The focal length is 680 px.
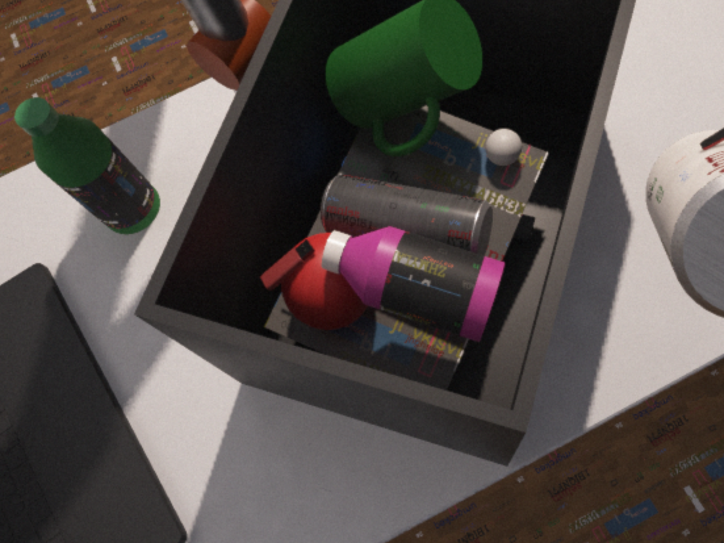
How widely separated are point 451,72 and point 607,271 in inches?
10.07

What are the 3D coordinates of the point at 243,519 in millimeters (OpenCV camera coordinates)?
(-104, 221, 610)

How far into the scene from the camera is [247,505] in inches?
24.16

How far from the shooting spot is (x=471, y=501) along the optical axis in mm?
1383

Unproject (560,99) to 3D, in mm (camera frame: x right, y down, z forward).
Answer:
(205, -178, 693)

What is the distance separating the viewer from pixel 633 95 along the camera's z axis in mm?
703

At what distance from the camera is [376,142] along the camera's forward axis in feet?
1.914

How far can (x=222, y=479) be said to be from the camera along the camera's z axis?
2.053ft

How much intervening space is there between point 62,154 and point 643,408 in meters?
1.224

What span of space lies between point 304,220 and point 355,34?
7.50 inches

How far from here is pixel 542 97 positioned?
70.1 cm

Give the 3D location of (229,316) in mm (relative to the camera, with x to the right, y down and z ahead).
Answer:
(-108, 37, 567)

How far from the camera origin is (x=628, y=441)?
4.515 feet

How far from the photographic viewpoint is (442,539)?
53.79 inches

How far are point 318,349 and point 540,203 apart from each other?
0.268 meters

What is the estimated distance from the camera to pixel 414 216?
0.528 meters
